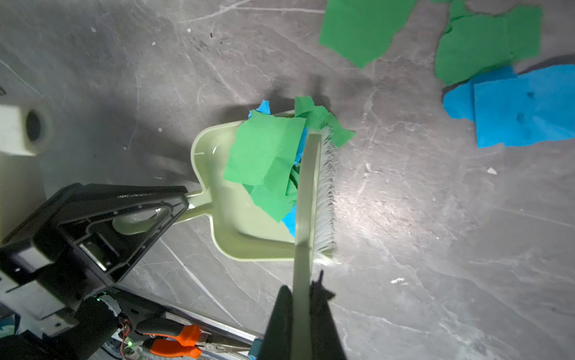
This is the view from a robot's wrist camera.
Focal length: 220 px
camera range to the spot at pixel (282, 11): 15.8 cm.
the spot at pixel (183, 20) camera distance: 18.3 cm.
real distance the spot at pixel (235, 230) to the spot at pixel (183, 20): 18.3 cm.
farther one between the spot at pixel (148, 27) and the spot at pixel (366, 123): The spot at pixel (148, 27).
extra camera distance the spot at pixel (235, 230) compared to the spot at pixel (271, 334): 16.5 cm.
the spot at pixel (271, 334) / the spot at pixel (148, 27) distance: 24.2 cm.
